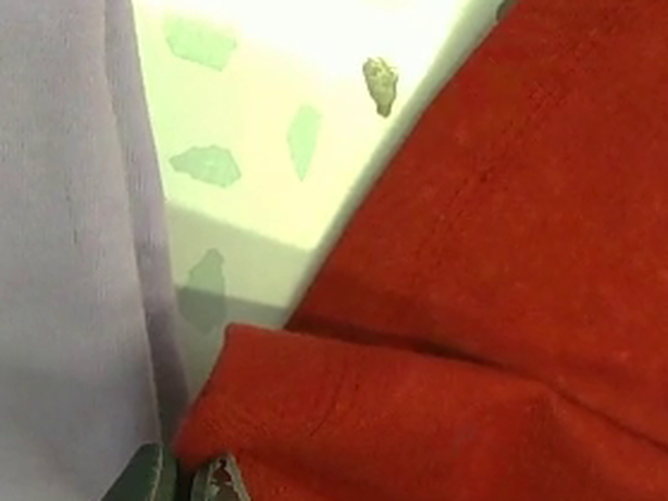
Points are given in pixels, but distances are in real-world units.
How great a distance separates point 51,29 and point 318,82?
0.193ft

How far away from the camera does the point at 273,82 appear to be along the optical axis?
0.181 metres

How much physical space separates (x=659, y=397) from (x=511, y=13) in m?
0.099

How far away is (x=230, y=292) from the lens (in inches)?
7.42

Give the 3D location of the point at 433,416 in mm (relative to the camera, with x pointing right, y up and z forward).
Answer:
(21, -35, 198)

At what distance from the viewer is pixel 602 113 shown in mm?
206

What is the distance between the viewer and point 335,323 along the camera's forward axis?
197mm

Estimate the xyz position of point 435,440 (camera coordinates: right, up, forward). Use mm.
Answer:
(21, -41, 201)

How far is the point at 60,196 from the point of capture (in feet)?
0.488

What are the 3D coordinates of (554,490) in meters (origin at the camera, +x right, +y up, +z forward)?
(0.052, -0.057, 0.222)

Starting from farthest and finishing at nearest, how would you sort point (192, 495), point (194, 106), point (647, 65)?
1. point (647, 65)
2. point (194, 106)
3. point (192, 495)

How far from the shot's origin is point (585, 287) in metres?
0.215

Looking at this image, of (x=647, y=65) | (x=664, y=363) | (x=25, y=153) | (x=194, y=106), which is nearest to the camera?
(x=25, y=153)

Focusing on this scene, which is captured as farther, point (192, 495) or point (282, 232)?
point (282, 232)

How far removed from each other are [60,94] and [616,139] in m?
0.121

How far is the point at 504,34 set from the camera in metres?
0.194

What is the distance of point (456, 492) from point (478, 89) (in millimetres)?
88

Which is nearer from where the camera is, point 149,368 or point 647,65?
point 149,368

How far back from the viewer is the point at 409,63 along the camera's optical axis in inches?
7.47

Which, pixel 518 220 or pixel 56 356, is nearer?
pixel 56 356

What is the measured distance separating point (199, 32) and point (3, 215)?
53mm

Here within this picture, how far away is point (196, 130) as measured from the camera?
0.178 m

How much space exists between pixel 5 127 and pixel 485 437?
123mm
